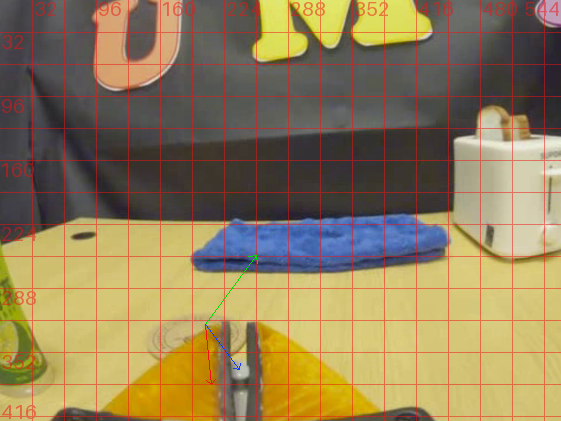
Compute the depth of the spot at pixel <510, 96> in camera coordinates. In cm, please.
Approximately 58.0 cm.
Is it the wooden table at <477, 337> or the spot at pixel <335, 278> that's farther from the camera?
The spot at pixel <335, 278>.
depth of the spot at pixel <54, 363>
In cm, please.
Approximately 26.7 cm.
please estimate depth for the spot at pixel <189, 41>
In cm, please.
Approximately 76.9 cm.
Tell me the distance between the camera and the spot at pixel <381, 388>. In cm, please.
Approximately 23.7 cm.
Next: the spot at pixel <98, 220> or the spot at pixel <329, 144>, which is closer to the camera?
The spot at pixel <329, 144>.
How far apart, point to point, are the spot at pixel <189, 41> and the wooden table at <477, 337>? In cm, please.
Approximately 84.2 cm.
